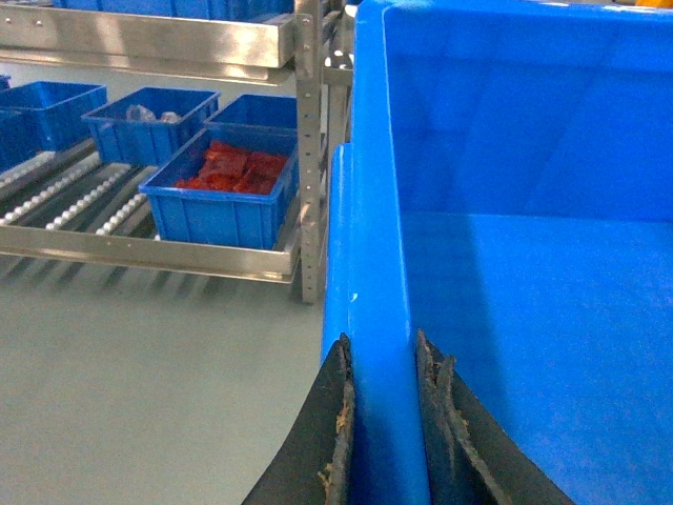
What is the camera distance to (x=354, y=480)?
0.077 m

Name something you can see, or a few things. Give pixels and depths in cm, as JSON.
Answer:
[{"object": "metal shelf", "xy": [159, 43], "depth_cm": 78.1}]

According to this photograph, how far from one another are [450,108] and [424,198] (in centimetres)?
8.0

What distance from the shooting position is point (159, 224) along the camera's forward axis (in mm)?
1071

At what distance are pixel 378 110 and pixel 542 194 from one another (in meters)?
0.216

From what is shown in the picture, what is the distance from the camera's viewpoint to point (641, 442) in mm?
244

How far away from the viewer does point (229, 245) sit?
108.9cm

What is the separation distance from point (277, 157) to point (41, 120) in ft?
2.847

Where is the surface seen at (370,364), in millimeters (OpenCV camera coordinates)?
(5, 22, 92)

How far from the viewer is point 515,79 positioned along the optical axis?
247 mm

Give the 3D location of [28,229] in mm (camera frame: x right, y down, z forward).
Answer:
(-825, -82, 1087)

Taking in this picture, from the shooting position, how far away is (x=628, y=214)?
34.2 cm

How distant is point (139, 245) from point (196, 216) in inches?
7.10

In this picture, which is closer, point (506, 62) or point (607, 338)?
point (506, 62)

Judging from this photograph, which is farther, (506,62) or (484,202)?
(484,202)

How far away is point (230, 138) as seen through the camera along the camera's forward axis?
1374 millimetres

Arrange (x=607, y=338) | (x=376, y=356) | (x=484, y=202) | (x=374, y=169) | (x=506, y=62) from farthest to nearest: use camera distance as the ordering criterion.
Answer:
(x=484, y=202), (x=607, y=338), (x=506, y=62), (x=374, y=169), (x=376, y=356)

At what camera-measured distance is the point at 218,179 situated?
124.8 cm
